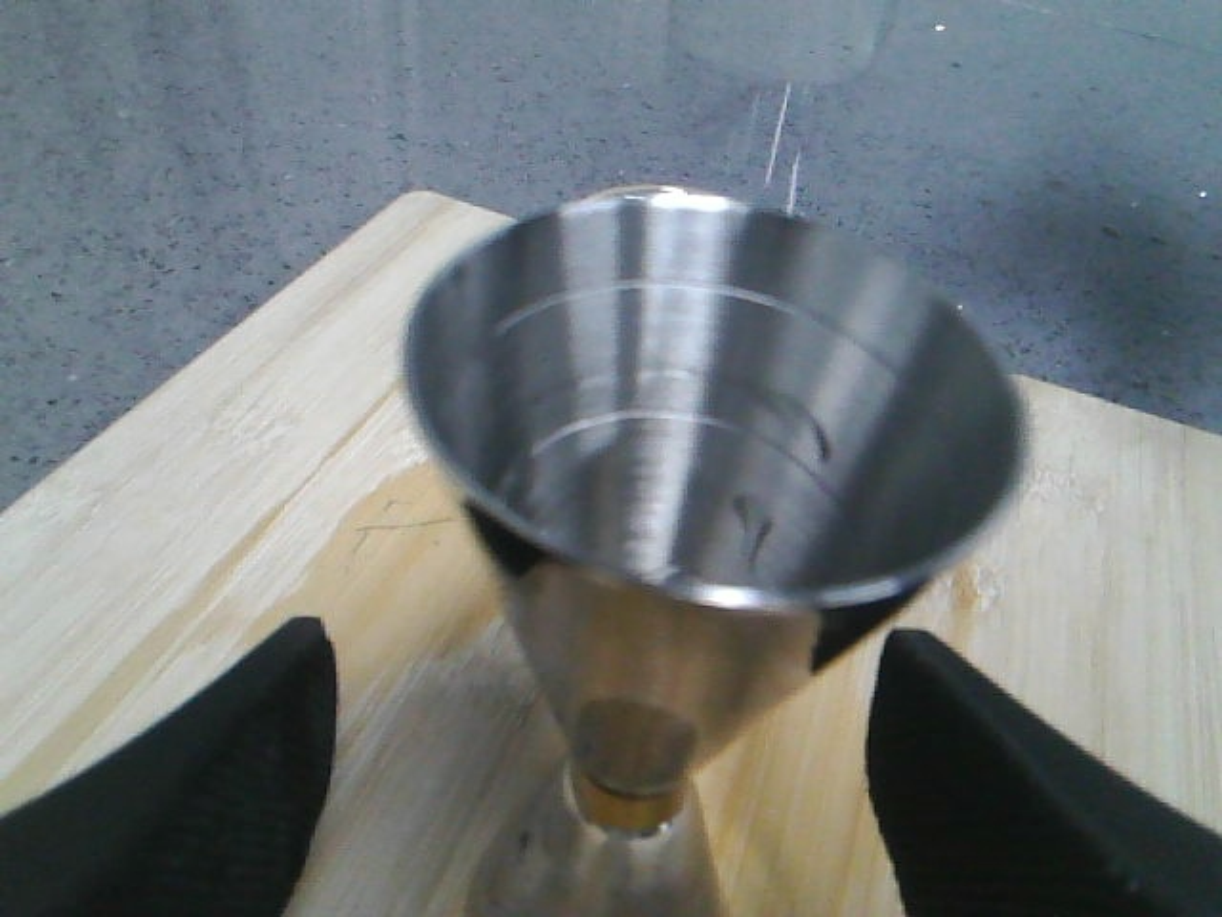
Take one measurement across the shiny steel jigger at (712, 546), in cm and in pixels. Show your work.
Actual span ≈ 4.4 cm
Edge pixels: (499, 572), (989, 514)
Span in the image = √((989 − 499)² + (572 − 514)²) = 493 px
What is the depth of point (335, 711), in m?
0.112
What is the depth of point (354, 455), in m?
0.217
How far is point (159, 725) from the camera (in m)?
0.085
